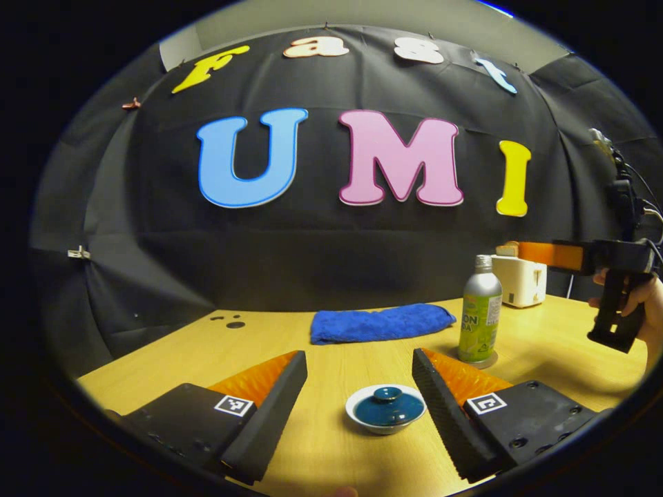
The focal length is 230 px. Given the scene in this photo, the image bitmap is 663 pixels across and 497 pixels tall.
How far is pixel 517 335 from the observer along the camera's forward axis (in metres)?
0.306

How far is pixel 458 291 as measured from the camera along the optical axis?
635mm

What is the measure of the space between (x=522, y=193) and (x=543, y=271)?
33.9 cm

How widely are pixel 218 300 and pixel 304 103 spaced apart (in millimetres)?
733

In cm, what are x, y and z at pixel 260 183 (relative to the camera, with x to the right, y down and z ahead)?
(-19.1, -19.6, 54.6)

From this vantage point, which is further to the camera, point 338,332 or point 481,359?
point 338,332

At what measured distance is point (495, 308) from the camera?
249 mm

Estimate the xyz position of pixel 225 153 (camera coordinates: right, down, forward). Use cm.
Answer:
(-30.5, -30.1, 51.9)

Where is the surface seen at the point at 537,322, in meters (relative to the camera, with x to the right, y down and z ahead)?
(0.496, 0.204, 0.332)

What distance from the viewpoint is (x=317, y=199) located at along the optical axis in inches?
22.48

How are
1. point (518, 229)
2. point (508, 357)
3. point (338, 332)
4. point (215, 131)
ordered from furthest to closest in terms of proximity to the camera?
point (518, 229), point (215, 131), point (338, 332), point (508, 357)

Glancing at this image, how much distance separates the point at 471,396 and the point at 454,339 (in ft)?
1.307

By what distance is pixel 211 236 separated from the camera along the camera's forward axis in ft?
1.896

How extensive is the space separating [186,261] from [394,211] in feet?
2.124

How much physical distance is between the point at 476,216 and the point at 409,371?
55.9 cm

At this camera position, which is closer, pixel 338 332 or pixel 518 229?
pixel 338 332

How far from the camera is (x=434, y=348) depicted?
0.357 metres

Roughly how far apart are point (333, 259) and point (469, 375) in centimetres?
52.9

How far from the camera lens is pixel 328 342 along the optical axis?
0.438 m

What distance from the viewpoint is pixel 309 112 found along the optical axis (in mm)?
526

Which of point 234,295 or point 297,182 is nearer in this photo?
point 297,182

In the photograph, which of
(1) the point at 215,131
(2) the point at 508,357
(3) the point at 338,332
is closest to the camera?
(2) the point at 508,357

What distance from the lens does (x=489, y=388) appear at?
6.2cm
